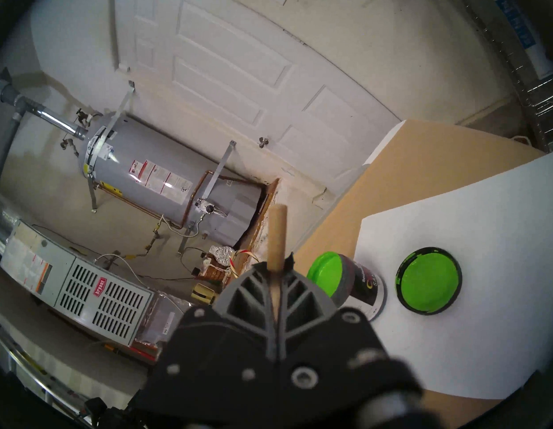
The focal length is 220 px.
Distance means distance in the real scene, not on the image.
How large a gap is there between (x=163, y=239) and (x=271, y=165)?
4.158ft

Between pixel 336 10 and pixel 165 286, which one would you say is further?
pixel 165 286

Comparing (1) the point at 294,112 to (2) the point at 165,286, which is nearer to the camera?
(1) the point at 294,112

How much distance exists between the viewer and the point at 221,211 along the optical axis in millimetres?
1636

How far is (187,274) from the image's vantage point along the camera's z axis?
2.02 meters

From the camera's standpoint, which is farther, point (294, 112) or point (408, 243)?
point (294, 112)

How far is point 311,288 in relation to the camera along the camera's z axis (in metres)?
0.10

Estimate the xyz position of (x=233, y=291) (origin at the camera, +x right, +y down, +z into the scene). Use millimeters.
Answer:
(-19, 34, 93)

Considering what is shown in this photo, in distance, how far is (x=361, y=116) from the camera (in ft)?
3.61

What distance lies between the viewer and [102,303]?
109.2 cm

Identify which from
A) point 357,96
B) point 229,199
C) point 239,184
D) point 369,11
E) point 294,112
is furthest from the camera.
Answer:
point 239,184

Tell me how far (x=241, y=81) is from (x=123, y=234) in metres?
1.68

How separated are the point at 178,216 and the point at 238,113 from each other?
0.91 meters

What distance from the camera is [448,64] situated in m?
0.67

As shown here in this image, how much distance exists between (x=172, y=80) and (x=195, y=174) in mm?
675

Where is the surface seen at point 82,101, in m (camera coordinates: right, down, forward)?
(-1.937, -1.122, 1.723)

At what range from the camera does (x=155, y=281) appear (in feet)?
5.94

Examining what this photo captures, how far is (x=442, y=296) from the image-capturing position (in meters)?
0.19

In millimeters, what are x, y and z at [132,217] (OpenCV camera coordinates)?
(-1348, 32, 1894)

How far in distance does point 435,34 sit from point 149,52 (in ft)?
4.93

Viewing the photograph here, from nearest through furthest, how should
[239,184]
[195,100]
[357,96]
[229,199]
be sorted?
[357,96] → [195,100] → [229,199] → [239,184]

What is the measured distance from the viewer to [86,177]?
1.49 metres

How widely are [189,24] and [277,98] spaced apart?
60.1cm
